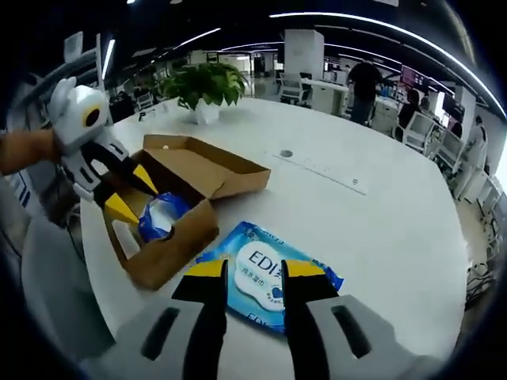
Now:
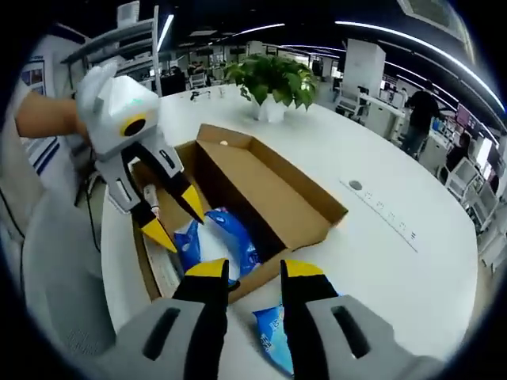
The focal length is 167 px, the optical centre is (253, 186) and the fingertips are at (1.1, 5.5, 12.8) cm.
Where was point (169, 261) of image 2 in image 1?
[132, 236]
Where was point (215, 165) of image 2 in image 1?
[157, 162]
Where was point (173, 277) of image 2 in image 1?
[134, 244]
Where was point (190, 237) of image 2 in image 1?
[146, 217]
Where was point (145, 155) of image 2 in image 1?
[99, 149]
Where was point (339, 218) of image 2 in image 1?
[262, 177]
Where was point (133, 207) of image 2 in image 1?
[95, 187]
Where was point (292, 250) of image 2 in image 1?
[211, 200]
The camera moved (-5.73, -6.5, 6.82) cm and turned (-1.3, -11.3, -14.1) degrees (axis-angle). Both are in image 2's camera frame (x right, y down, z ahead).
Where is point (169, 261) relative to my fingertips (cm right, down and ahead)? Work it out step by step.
In image 1: (132, 236)
Lens distortion: too large to triangulate
Estimated depth ≈ 16.8 cm
Right of the camera ≈ -10.1 cm
Down from the camera ≈ 9.0 cm
Offset = (right, down, depth) − fingertips = (-10.1, 9.0, 16.8) − (1.1, 5.5, 12.8) = (-11.2, 3.5, 4.0) cm
Is that point where the fingertips would close? no
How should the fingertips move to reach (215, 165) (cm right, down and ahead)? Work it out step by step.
In image 1: (157, 162)
Lens distortion: too large to triangulate
Estimated depth ≈ 27.6 cm
Right of the camera ≈ -6.6 cm
Down from the camera ≈ -3.6 cm
Offset = (right, down, depth) − fingertips = (-6.6, -3.6, 27.6) − (1.1, 5.5, 12.8) = (-7.7, -9.1, 14.8) cm
Is that point where the fingertips would close? no
